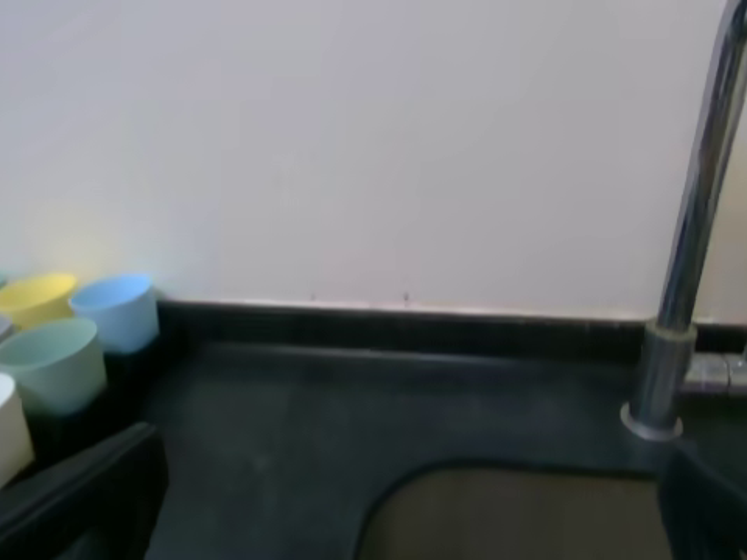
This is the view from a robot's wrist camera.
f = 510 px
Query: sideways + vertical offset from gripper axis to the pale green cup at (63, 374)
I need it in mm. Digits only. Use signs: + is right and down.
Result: -289, 181
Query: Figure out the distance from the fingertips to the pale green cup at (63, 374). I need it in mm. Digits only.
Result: 420
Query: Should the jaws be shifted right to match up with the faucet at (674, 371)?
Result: Yes.
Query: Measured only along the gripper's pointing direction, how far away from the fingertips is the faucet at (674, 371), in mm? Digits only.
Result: 243
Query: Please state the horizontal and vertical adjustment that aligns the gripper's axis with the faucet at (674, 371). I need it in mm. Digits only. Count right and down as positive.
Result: 193, 170
